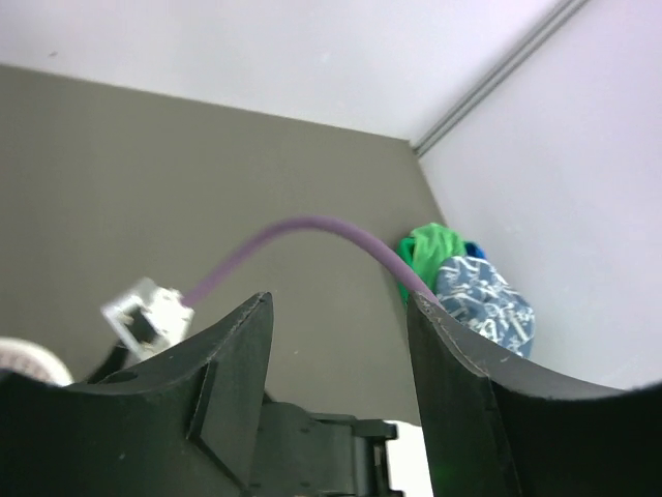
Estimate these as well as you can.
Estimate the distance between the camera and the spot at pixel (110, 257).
55.5 cm
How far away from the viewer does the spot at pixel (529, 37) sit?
87.5 cm
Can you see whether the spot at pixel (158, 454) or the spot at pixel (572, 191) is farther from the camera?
the spot at pixel (572, 191)
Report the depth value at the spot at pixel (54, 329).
48.1 cm
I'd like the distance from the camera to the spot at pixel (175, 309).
27.3 cm
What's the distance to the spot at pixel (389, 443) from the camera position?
29.7 cm
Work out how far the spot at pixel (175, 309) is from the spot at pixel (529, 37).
94.7 cm
